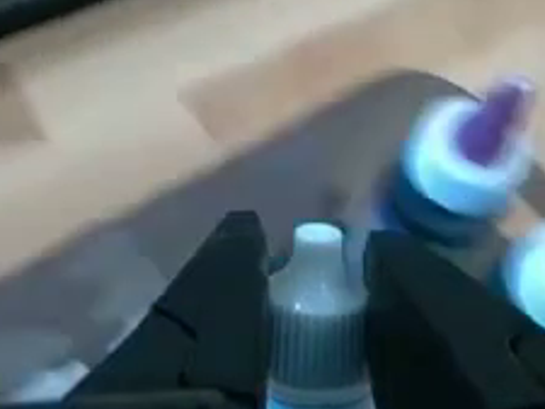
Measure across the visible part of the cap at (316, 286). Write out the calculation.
Actual size ~ 2.2 cm
Endpoints: (315, 223), (320, 402)
Apparent size = sqrt((320 - 315)**2 + (402 - 223)**2) = 179 px
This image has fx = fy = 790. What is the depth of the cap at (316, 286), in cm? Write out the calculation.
Distance from the camera = focal length * actual size / apparent size = 790 * 2.2 / 179 = 9.7 cm
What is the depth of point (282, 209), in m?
0.293
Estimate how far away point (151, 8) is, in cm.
33.8
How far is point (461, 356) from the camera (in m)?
0.067
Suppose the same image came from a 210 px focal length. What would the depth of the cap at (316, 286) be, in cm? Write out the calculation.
Distance from the camera = focal length * actual size / apparent size = 210 * 2.2 / 179 = 2.6 cm
